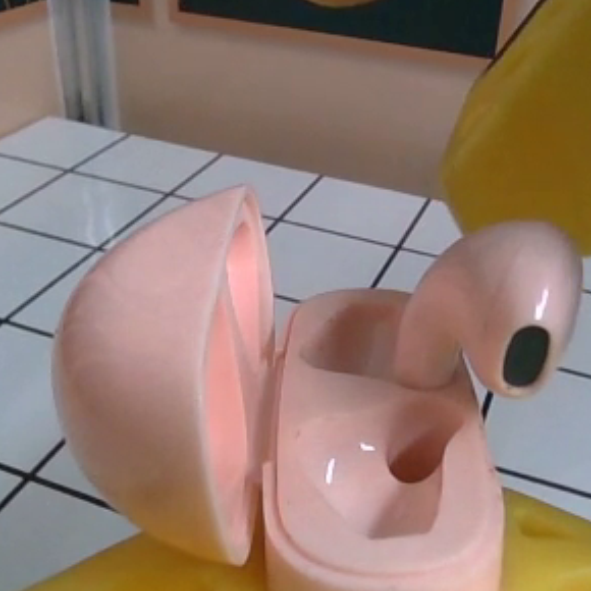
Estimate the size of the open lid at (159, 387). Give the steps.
Physical size: about 3.0 cm
Opposite edges: (142, 530), (181, 207)
Size in pixels = sqrt((181 - 142)^2 + (530 - 207)^2) = 325 px
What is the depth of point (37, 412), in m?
0.437
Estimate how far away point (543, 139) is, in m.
0.110
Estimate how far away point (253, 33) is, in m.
0.758
